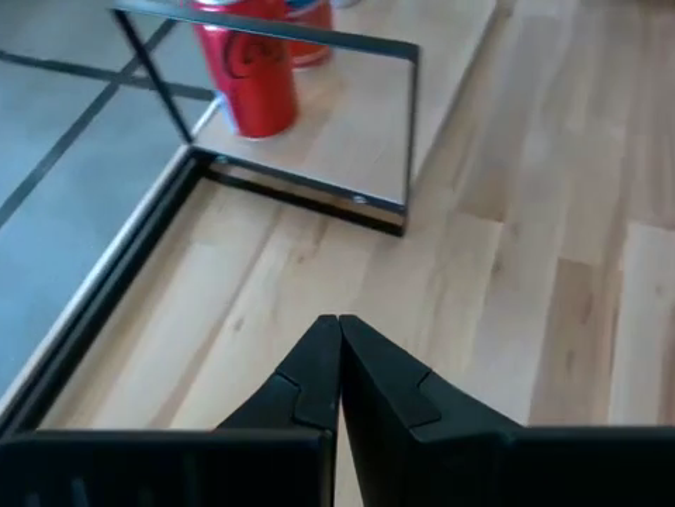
What margin of depth does the surface at (80, 85) have over the surface at (97, 421)? A rough figure will do.
Answer: Roughly 1635 mm farther from the camera.
Camera-to-surface at (304, 249) range? A rough figure will do.
Answer: Estimated at 384 mm.
Estimate how far from the lens the surface at (373, 479) is. A rough figure will do.
Answer: It's roughly 77 mm from the lens.
What depth does the camera see the surface at (79, 88) at? A rough figure will do.
Answer: The depth is 1942 mm.
